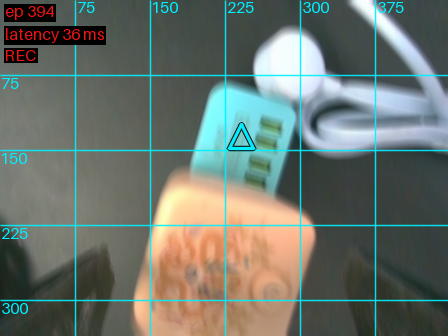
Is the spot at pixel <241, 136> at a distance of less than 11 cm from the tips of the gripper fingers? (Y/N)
Y
